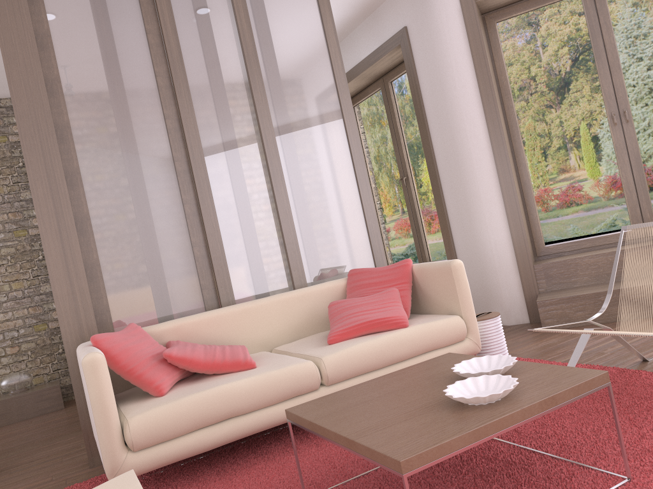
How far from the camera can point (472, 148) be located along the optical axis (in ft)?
16.0

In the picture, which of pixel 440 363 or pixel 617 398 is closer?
pixel 440 363

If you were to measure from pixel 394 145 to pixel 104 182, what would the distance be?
3.60m

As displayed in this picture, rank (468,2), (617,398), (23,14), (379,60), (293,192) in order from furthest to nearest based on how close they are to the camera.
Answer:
1. (379,60)
2. (468,2)
3. (293,192)
4. (23,14)
5. (617,398)

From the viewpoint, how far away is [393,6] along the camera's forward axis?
546 centimetres

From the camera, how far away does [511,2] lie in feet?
16.3

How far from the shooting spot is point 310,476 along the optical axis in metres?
2.50

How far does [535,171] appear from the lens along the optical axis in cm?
504

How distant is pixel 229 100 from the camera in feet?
13.3

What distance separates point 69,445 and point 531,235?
412cm

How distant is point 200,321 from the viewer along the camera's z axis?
3.51m

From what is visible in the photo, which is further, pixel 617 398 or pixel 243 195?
pixel 243 195

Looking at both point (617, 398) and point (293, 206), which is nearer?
point (617, 398)

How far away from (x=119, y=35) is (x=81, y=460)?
279cm

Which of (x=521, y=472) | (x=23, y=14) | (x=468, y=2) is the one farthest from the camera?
(x=468, y=2)

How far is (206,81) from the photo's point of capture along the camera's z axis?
13.1 ft

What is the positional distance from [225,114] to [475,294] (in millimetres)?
2764

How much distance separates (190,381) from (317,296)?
112 centimetres

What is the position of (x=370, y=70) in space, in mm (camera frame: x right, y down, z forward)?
(479, -1876, 6106)

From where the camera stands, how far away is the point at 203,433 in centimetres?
268

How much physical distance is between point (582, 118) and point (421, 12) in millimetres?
1704

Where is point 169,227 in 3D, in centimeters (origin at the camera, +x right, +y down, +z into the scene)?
(-106, -11, 383)

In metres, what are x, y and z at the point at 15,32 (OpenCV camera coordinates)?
(-1.89, -1.29, 3.43)
